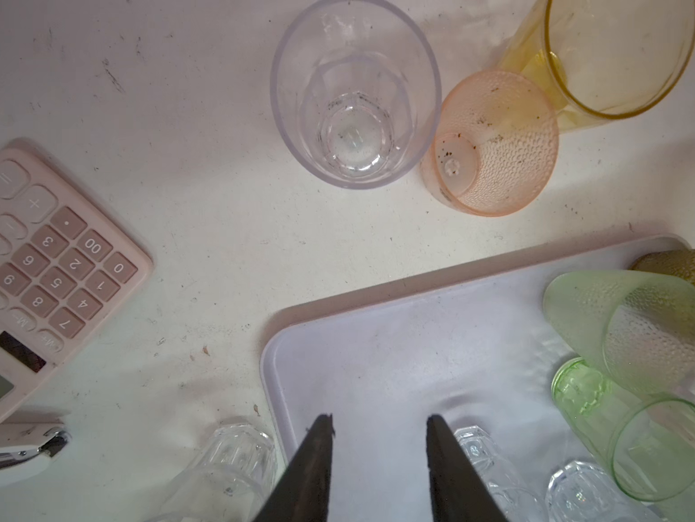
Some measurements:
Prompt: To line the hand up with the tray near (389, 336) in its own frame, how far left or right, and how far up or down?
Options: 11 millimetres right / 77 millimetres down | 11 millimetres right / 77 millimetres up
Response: 11 millimetres right / 77 millimetres down

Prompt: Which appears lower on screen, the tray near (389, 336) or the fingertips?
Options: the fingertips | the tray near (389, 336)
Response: the fingertips

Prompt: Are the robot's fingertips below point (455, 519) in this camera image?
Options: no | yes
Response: no

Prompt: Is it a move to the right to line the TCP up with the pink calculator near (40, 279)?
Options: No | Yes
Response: No

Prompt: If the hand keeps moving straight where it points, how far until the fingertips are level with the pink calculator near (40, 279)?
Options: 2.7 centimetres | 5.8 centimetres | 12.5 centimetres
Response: 12.5 centimetres

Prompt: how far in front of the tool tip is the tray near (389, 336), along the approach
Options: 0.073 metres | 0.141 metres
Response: 0.141 metres

